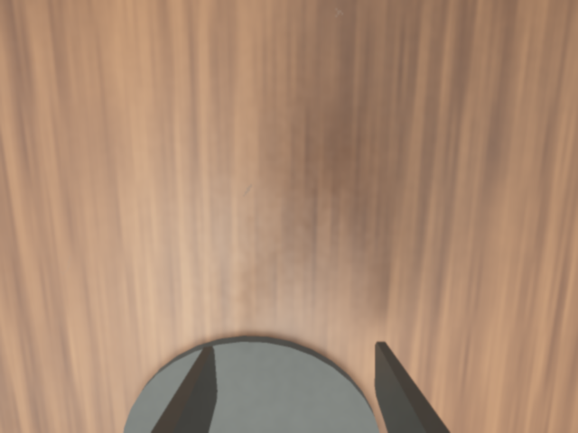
The lateral offset of pixel (508, 290) from the gripper fingertips is 2.8 in right.
In the tool frame, the up-or-down offset from the tool line to pixel (148, 60) is 3.4 in up.
Only counting the approach direction, pixel (148, 60) is forward of the fingertip plane by 0.9 in.
The TCP reaches pixel (409, 98) after a tool-frame translation of 1.4 in right, 3.0 in up and 0.9 in forward.
Relative to my fingers, pixel (148, 60) is on my left.
In the gripper's forward direction, the gap from the tips to pixel (508, 290) measures 0.9 in.
